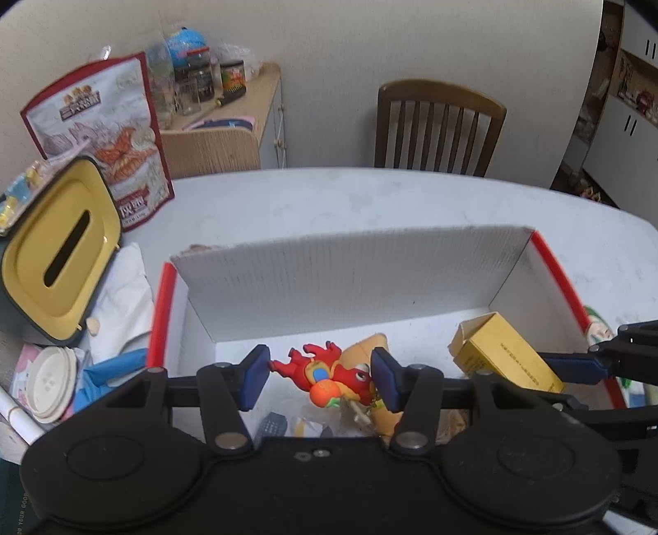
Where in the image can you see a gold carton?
(505, 358)

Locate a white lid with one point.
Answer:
[49,383]

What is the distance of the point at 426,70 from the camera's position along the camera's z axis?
31.63 inches

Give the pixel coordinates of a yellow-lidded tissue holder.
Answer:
(57, 255)

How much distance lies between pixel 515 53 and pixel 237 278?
47.68 inches

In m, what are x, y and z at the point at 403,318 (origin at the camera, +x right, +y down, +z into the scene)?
(0.074, 0.034, 0.273)

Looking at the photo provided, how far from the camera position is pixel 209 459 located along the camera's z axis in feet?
0.174

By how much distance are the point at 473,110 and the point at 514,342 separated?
0.986m

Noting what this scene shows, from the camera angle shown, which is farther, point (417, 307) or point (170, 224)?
point (170, 224)

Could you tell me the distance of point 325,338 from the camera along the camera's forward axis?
26.4 centimetres

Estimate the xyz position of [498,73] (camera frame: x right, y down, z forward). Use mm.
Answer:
(630, -744, 776)

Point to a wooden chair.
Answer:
(443, 94)

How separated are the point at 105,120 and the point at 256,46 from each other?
723 millimetres

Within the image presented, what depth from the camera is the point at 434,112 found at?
2.836ft

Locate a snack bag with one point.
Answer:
(107,136)

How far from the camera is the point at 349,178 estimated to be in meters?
0.421

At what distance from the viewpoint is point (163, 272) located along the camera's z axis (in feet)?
0.569

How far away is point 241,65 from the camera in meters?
0.619

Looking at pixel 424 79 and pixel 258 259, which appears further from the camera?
pixel 424 79

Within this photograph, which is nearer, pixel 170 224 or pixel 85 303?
pixel 85 303

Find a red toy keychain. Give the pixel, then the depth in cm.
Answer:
(341,374), 14.5 cm

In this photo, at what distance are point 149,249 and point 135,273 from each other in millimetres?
43

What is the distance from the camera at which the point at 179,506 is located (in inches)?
1.54
